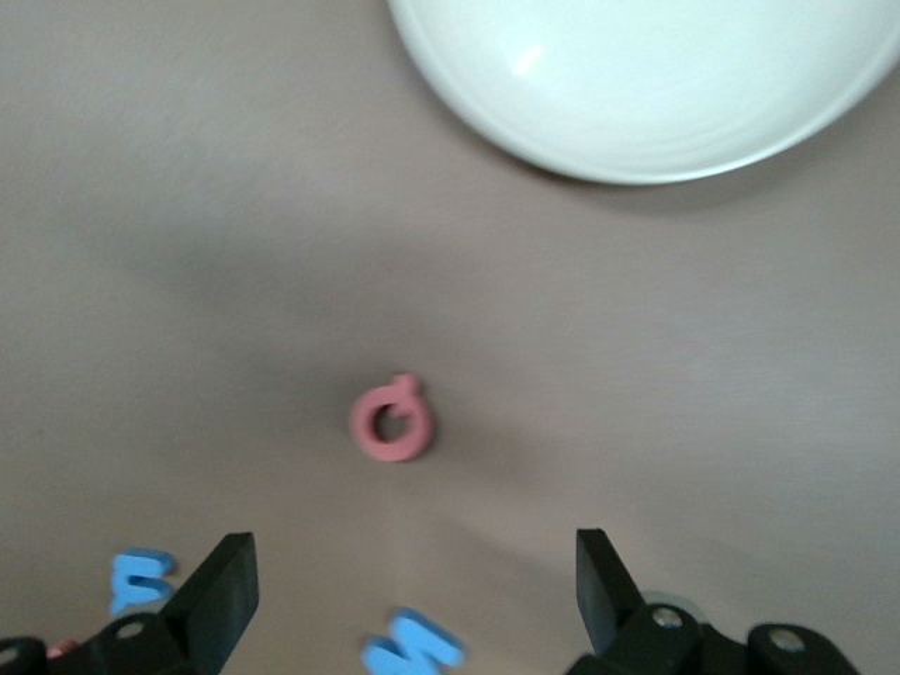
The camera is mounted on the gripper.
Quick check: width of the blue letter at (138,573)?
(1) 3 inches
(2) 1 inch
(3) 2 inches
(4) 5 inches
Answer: (2) 1 inch
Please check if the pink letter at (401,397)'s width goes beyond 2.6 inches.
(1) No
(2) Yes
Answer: (1) No
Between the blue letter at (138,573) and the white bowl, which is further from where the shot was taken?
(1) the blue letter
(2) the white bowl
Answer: (1) the blue letter
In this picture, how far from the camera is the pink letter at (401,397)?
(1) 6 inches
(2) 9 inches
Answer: (2) 9 inches
